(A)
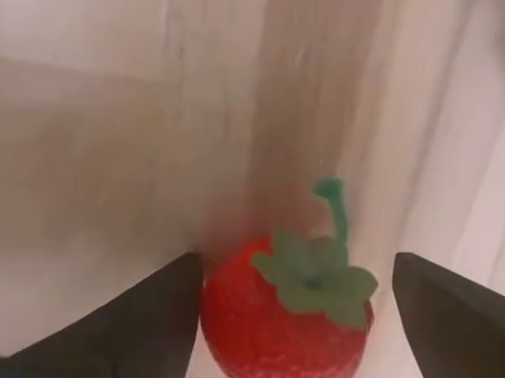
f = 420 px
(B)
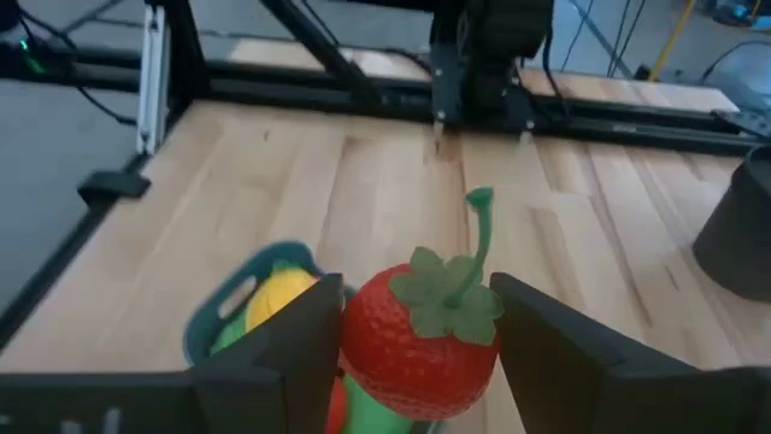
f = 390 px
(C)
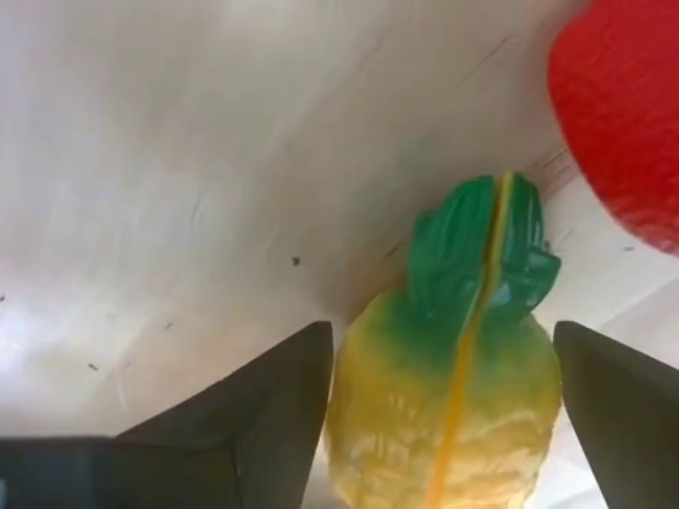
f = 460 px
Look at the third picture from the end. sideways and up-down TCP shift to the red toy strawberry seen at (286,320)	6 millimeters left, then 1 millimeter down
